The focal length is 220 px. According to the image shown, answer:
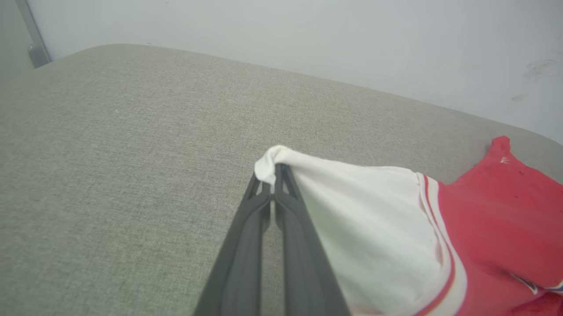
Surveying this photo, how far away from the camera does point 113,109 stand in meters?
0.231

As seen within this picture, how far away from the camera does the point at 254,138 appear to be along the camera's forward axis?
236mm

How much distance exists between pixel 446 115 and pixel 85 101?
570 millimetres

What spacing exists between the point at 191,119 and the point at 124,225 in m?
0.129

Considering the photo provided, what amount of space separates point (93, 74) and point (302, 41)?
468 millimetres

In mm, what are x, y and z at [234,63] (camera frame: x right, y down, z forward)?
(-91, -170, 410)

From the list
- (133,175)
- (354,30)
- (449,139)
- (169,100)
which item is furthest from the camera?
(354,30)

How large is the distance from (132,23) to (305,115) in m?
0.597

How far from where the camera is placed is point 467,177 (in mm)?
255

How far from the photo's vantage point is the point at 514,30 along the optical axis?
51.9 centimetres

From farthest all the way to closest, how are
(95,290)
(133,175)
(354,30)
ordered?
(354,30) > (133,175) > (95,290)

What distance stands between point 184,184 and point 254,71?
0.904 feet

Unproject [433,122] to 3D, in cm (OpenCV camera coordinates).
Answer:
(25.9, -4.9, 36.0)

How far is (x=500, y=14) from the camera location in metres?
0.500

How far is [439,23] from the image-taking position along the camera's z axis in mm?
525

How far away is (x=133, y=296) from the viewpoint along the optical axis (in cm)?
12.6

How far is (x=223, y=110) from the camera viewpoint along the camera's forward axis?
0.864 feet

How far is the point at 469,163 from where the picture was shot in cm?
28.1

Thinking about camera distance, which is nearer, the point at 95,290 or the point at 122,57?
the point at 95,290

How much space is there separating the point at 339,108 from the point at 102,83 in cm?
32.9

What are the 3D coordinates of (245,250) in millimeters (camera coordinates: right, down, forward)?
(-11, 29, 62)

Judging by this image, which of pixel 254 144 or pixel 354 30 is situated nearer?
pixel 254 144

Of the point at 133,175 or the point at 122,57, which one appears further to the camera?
the point at 122,57
